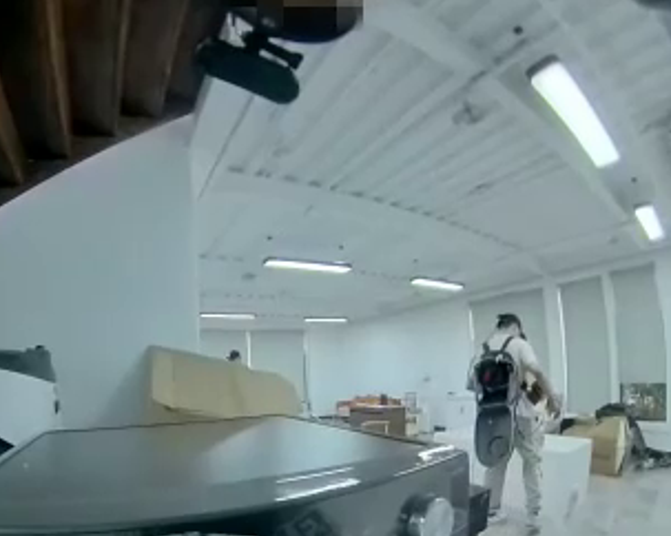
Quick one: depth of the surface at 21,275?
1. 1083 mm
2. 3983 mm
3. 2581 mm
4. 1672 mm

1

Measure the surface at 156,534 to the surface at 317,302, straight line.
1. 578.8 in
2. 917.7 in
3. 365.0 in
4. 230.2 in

4

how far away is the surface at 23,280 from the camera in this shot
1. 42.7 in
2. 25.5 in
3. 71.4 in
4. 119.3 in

1

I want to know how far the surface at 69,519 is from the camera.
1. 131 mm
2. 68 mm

1

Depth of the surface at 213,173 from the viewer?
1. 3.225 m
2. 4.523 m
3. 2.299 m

3

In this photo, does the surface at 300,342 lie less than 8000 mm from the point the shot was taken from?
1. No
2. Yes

2

